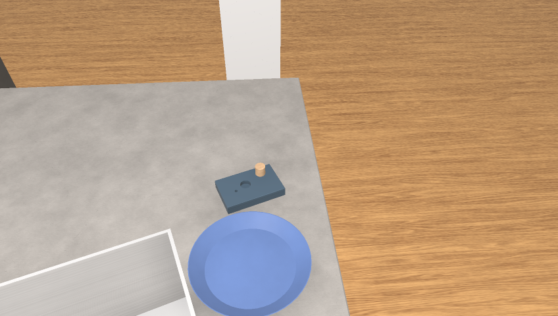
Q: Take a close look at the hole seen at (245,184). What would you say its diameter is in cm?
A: 1.7
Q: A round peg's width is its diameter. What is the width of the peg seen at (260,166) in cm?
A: 1.7
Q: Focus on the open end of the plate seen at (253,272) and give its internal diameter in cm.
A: 16.3
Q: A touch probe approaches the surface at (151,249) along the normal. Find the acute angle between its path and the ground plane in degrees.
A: 0
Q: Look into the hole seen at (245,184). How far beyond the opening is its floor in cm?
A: 0.7
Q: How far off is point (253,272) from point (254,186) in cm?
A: 14.9
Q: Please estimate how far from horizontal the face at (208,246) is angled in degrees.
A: 37
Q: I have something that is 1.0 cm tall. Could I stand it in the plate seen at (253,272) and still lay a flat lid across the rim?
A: yes
